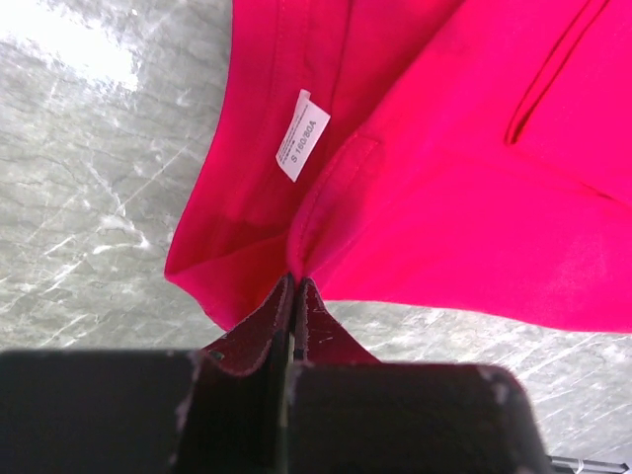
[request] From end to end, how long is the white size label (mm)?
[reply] 31 millimetres
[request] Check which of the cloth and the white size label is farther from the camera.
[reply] the cloth
